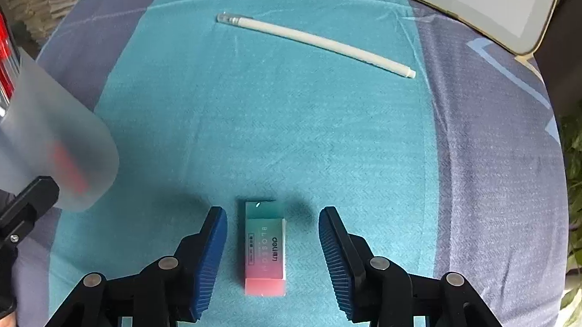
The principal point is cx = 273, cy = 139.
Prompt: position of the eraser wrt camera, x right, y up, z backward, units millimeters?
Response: (-3, -50, -122)

